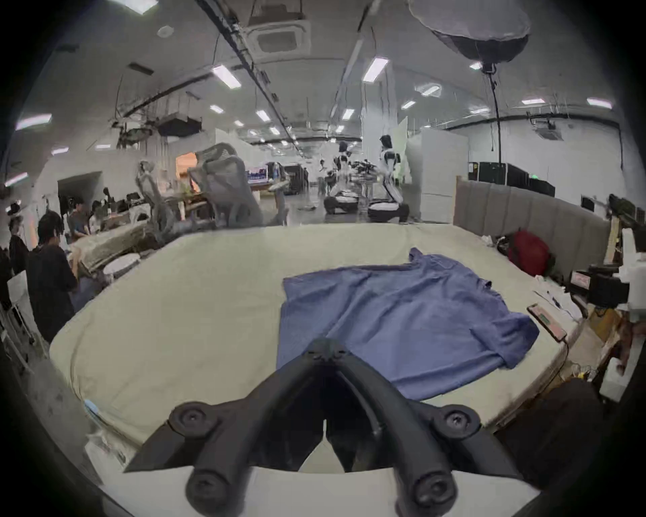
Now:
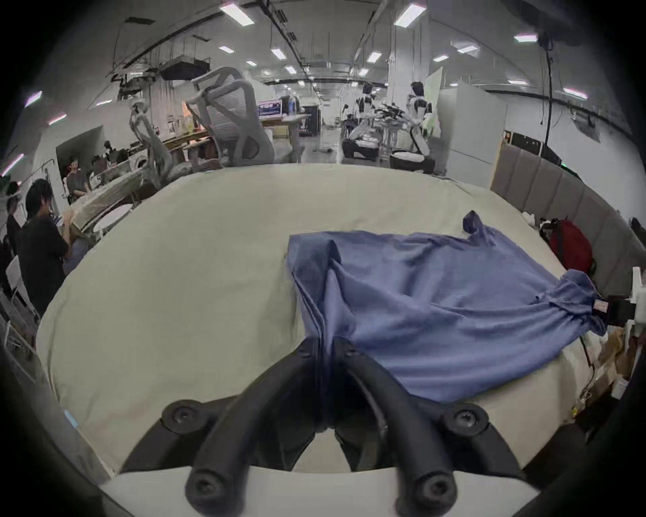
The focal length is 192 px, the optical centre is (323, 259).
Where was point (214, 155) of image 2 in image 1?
[209, 215]
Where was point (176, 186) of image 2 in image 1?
[180, 243]
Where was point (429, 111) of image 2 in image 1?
[398, 161]
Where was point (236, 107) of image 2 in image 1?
[230, 177]
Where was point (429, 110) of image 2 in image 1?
[398, 160]
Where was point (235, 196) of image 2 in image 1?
[235, 254]
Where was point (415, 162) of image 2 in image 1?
[391, 211]
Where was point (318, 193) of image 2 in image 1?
[299, 250]
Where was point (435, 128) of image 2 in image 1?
[406, 175]
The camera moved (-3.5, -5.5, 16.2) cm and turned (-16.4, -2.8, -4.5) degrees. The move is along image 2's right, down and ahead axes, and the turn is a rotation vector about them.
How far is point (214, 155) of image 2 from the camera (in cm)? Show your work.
In image 1: (209, 215)
Lens distortion: too large to triangulate
Estimated depth ≈ 134.0 cm
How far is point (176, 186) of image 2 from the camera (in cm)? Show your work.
In image 1: (180, 243)
Lens distortion: too large to triangulate
Estimated depth ≈ 74.5 cm
